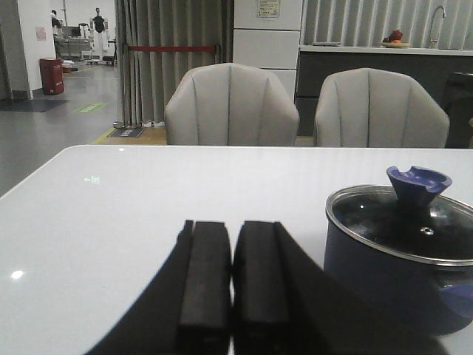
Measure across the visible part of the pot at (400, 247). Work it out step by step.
True size ≈ 14.4 cm
Edge pixels: (398, 170), (398, 317)
Size in pixels = 317 − 170 = 147 px
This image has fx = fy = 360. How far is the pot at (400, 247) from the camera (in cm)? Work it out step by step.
Depth = focal length × true size / size in pixels = 360 × 14.4 / 147 = 35.3 cm
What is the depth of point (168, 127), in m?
1.267
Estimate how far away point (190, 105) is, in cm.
131.6
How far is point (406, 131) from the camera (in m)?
1.362
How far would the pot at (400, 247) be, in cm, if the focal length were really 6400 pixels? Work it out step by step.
Depth = focal length × true size / size in pixels = 6400 × 14.4 / 147 = 626.9 cm
